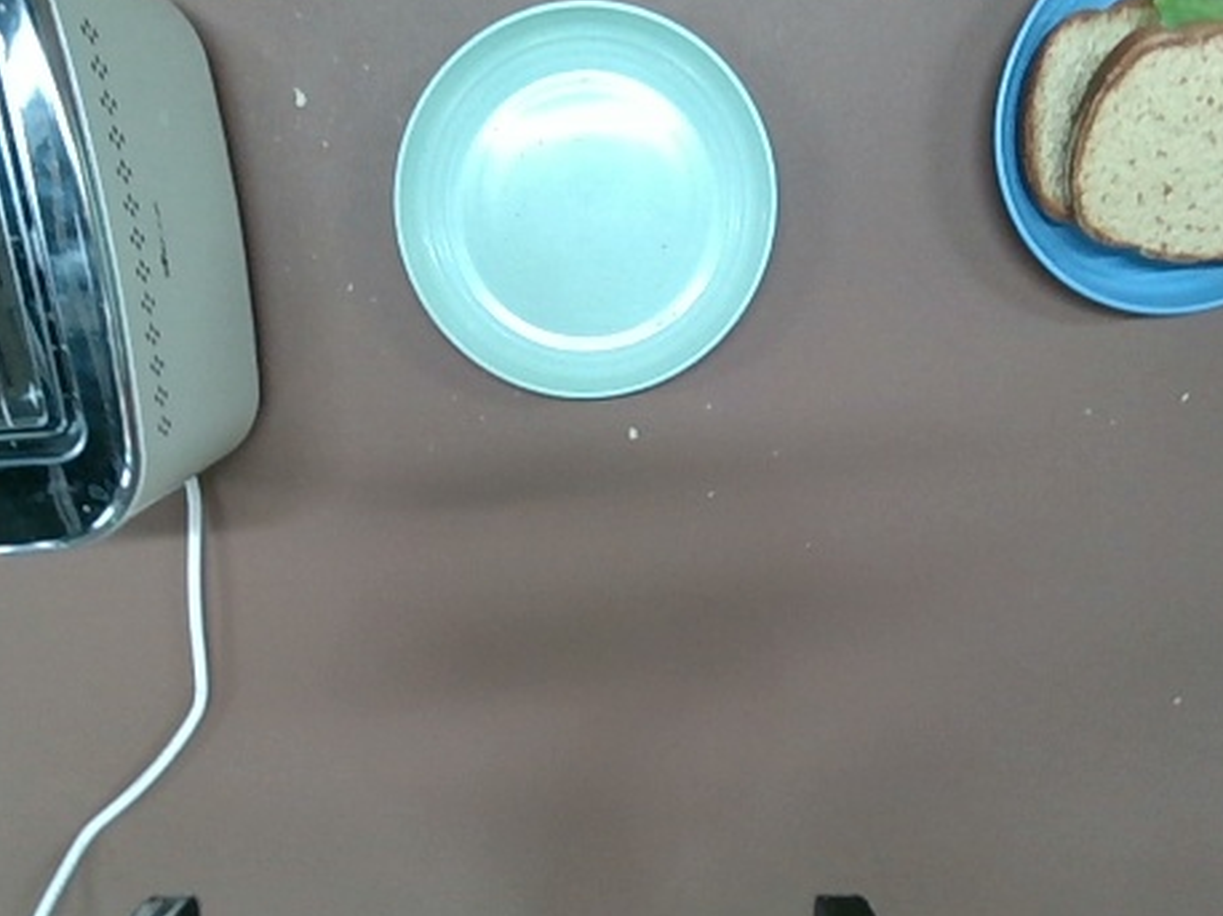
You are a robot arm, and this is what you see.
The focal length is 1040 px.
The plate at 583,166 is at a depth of 54.7 centimetres.
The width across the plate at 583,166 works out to 19.9 centimetres.
